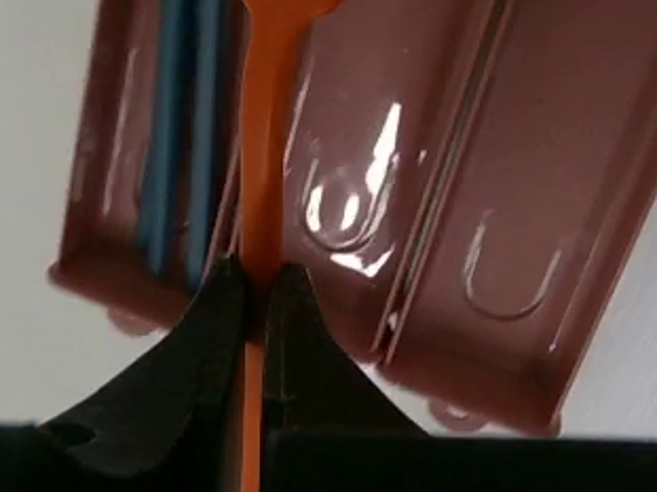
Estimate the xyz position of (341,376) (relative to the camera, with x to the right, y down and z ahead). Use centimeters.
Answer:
(0.1, 1.4, 9.4)

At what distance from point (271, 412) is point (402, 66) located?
14.6 cm

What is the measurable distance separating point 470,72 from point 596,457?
0.184 m

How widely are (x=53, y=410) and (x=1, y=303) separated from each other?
0.044 meters

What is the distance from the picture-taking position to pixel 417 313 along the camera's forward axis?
0.779ft

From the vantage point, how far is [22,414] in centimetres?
30.0

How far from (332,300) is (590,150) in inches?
3.26

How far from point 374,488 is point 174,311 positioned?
0.700ft

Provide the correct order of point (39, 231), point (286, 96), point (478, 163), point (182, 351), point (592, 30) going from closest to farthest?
point (182, 351) → point (286, 96) → point (592, 30) → point (478, 163) → point (39, 231)

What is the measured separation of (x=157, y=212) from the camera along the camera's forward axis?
0.235 m

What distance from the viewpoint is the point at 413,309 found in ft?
0.777

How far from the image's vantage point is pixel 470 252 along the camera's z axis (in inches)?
8.96

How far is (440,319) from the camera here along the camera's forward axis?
0.237 meters

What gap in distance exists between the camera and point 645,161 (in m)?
0.206

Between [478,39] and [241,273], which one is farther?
[478,39]

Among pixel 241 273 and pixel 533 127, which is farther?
pixel 533 127

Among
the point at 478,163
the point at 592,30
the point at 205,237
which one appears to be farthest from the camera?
the point at 205,237

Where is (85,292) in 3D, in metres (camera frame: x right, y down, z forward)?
(-0.070, 0.013, 0.239)

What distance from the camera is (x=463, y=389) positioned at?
22.6 centimetres

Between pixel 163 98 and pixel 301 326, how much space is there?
125 millimetres

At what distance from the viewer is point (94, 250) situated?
0.816ft

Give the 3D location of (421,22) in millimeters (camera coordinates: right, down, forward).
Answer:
(23, -57, 207)

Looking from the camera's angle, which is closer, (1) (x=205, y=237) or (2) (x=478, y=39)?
(2) (x=478, y=39)
